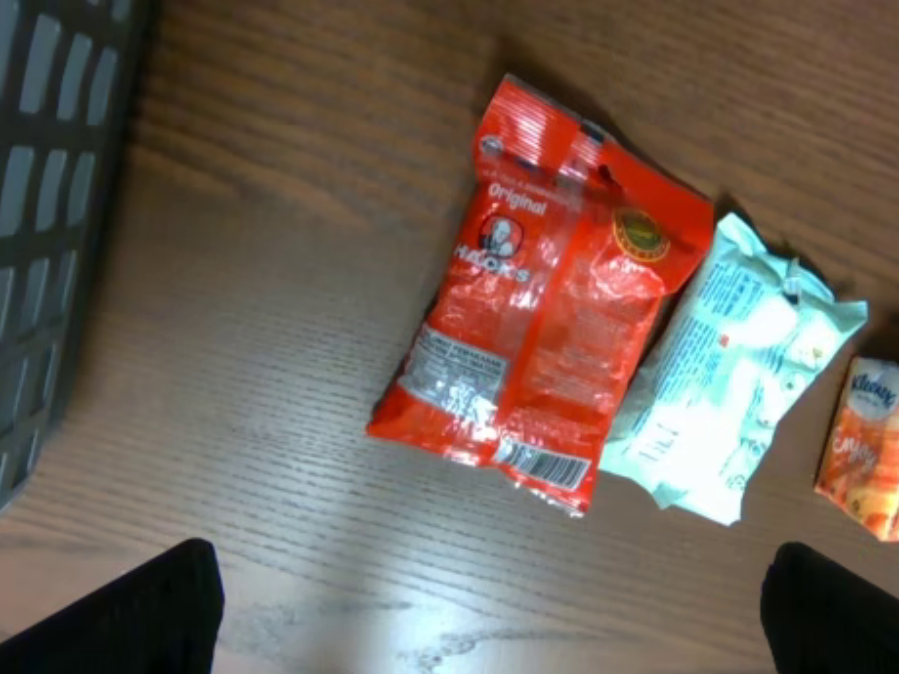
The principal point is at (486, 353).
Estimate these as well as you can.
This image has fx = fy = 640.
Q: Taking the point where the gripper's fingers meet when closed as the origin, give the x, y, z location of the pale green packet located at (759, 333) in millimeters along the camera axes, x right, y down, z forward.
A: 123, -42, 188
